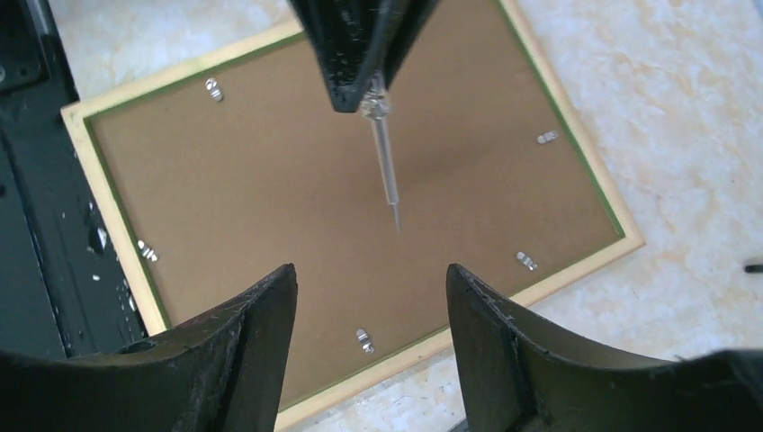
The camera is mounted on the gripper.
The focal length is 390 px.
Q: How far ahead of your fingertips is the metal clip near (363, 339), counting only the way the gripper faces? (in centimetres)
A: 5.9 centimeters forward.
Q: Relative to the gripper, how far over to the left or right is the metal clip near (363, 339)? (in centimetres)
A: 1.2 centimeters to the left, approximately.
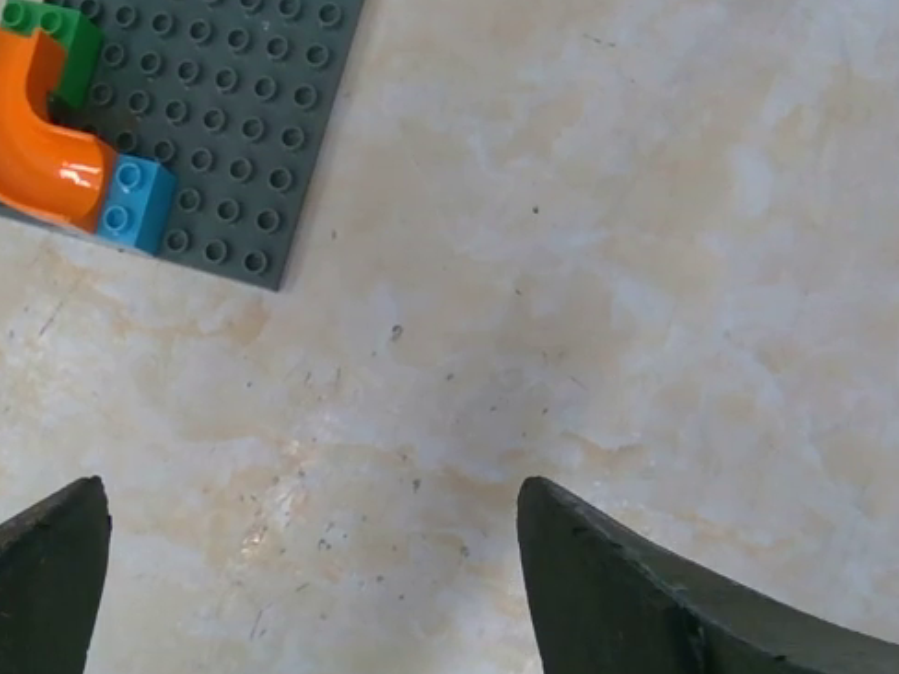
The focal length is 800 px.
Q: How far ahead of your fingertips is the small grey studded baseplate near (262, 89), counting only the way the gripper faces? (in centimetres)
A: 20.2 centimeters forward.
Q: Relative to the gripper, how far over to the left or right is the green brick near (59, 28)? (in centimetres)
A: 9.7 centimeters to the left, approximately.
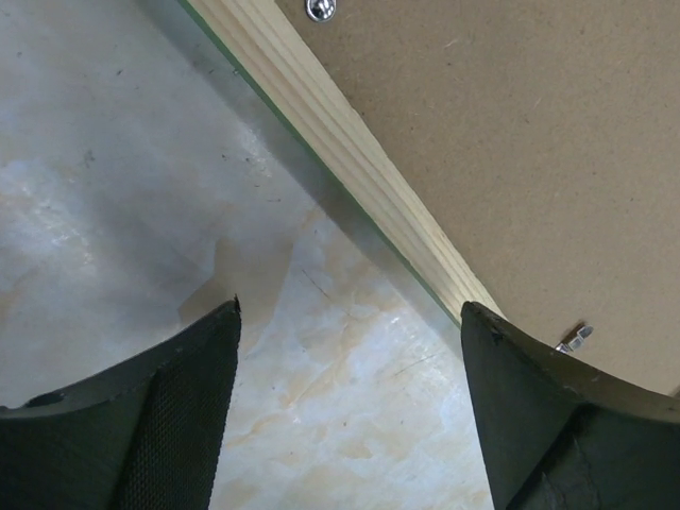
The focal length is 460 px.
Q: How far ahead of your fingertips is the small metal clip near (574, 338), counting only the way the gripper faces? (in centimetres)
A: 2.4 centimeters forward.
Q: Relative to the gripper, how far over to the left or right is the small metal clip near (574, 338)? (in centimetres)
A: 10.1 centimeters to the right, approximately.
